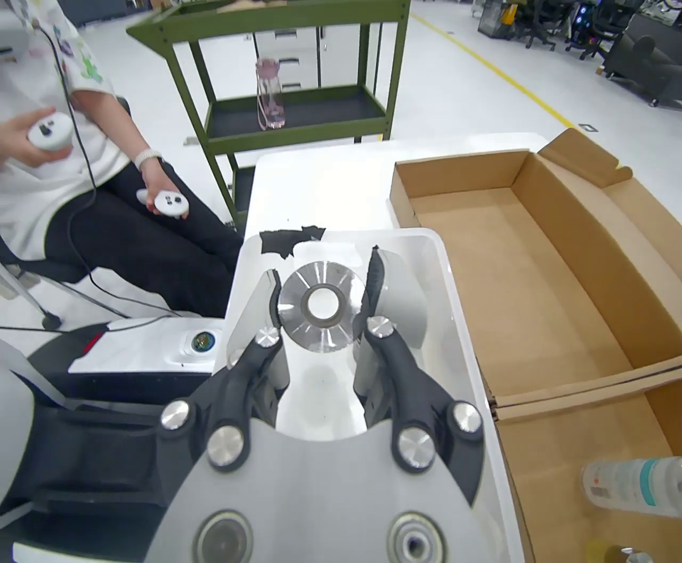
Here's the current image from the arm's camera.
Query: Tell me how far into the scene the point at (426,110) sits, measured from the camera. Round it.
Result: 75 inches
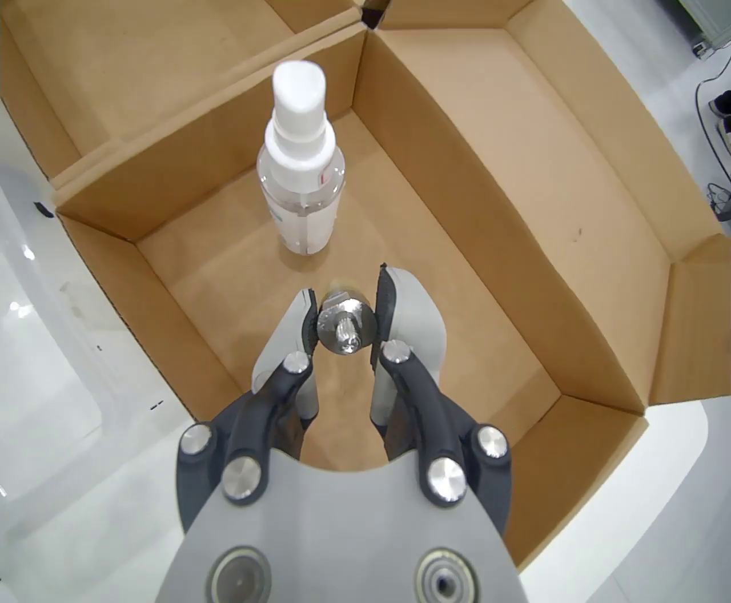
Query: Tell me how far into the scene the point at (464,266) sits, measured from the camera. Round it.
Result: 9 inches
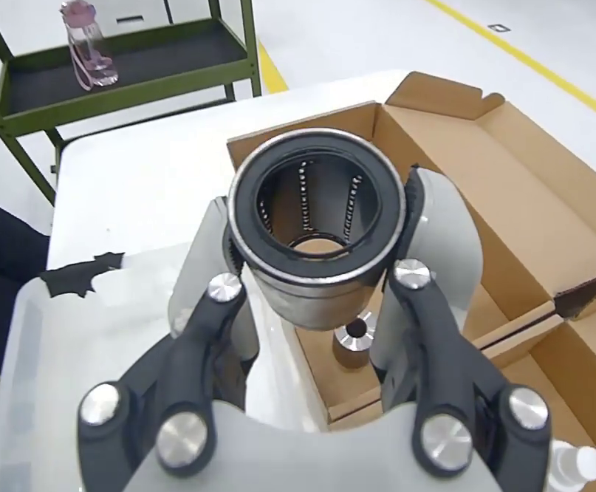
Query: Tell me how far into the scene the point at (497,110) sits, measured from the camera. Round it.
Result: 20 inches
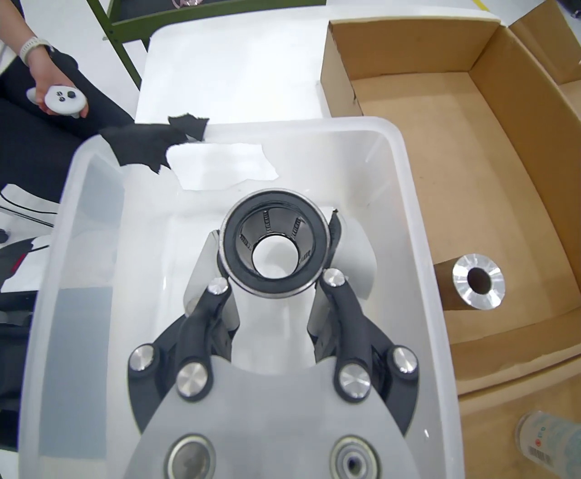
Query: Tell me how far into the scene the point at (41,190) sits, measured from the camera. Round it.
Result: 17 inches
